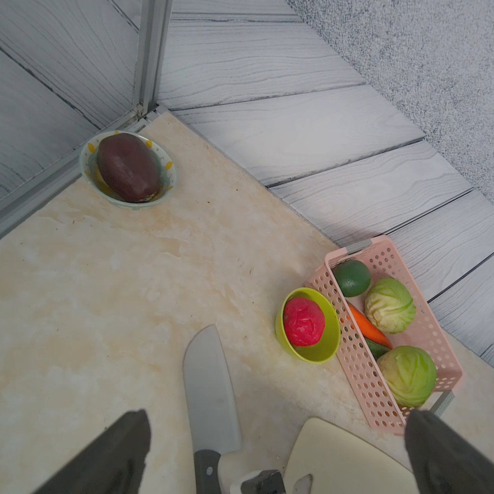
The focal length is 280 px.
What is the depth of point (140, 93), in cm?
50.6
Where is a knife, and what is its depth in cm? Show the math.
Pixel: (215, 424)
Edge pixels: (188, 412), (236, 407)
Apparent span = √((236 - 188)² + (412 - 407)²) = 48 px
True span ≈ 6.1 cm
Distance = focal length · true span / apparent span = 280 · 6.1 / 48 = 35.6 cm
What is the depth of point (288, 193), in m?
0.58
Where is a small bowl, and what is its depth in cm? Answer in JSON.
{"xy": [88, 165], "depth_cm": 36.3}
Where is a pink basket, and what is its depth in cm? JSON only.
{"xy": [371, 388], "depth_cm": 43.3}
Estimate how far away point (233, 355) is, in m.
0.40
